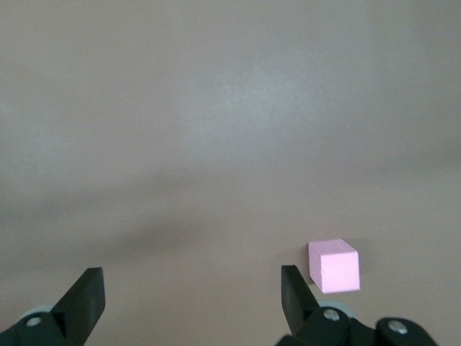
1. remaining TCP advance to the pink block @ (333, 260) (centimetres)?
~28.8 centimetres
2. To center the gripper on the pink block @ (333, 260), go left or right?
right
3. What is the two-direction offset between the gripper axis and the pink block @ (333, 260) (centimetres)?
right by 20.0 centimetres / down by 13.1 centimetres
